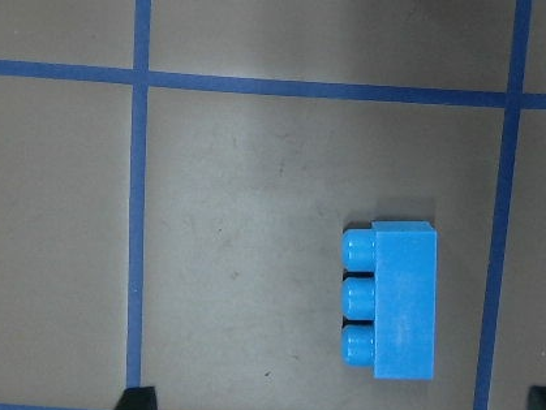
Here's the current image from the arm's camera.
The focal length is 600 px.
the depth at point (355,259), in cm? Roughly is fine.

35 centimeters

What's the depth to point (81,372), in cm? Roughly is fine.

40 centimeters

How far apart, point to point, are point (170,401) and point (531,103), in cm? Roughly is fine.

30 centimeters

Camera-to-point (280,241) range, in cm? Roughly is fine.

38 centimeters

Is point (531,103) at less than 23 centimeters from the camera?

nope

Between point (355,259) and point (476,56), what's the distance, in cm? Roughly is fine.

14 centimeters

